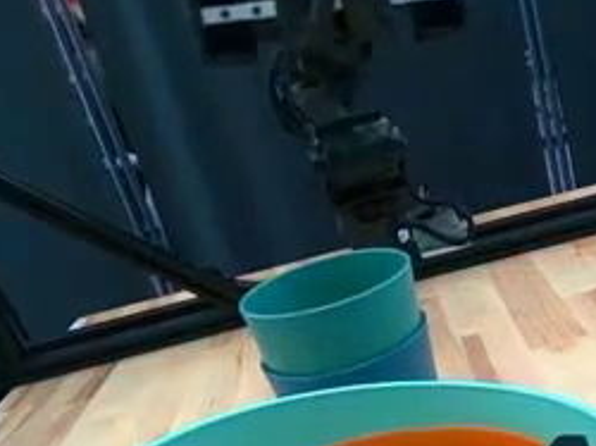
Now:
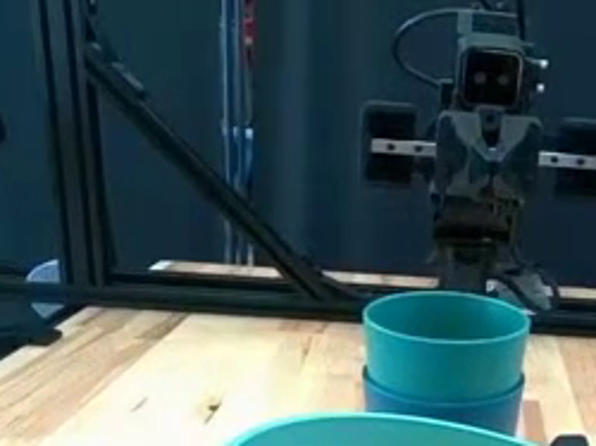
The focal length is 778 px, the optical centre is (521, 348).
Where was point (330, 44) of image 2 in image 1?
[180, 46]
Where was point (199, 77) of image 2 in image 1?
[62, 123]
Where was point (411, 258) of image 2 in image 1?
[328, 236]
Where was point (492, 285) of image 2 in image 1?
[404, 234]
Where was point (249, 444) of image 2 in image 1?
out of view
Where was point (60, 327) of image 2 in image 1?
out of view
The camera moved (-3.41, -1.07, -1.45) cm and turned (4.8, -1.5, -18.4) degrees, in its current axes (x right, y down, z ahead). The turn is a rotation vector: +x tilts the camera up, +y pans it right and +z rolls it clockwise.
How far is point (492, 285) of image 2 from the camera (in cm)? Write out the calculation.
In image 1: (404, 234)
Lens distortion: small
Without the rotation = (404, 234) rotated by (-4.8, 1.5, 18.4) degrees = (457, 272)
Shift in x = 457 - 492 = -35 px
Pixels from centre = 457 - 521 = -64 px
Depth = (focal length · move right - pixels from centre · move ahead) / shift = (778 · (-3.41) - (-64) · (-1.45)) / (-35) = (-2652.98 - 92.8) / (-35) = -2745.78 / (-35) = 78.5 cm
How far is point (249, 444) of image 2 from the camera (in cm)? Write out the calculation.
In image 1: out of view, so can't triangulate
Depth by eye ≈ 22.8 cm
